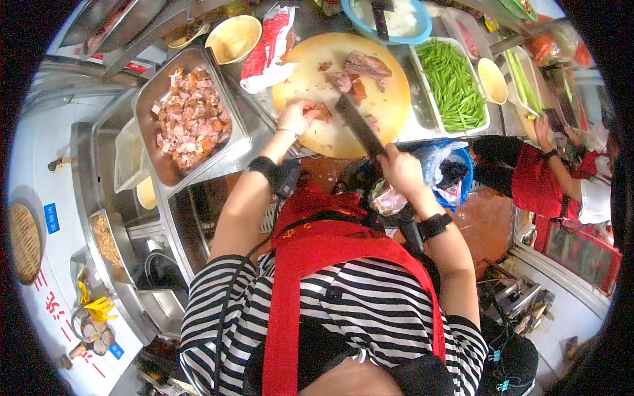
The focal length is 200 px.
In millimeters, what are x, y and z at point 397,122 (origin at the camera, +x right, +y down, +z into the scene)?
(206, -205, 472)

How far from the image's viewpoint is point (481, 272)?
4.809ft

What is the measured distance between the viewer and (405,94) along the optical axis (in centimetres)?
44.8

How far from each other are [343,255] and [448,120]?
1.554 feet

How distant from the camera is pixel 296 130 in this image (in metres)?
0.40

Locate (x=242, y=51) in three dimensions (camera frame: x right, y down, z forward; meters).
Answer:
(-0.221, -0.435, 0.438)

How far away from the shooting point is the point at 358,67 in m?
0.42

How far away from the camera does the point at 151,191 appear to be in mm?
625

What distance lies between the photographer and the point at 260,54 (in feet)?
1.29

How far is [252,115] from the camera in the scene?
1.621ft

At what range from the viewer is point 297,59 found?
0.43 m

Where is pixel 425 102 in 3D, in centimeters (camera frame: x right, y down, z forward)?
(31.5, -29.2, 48.7)

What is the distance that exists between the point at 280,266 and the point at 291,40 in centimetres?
52.9

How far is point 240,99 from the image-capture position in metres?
0.48

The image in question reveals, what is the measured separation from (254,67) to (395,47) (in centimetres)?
41.3
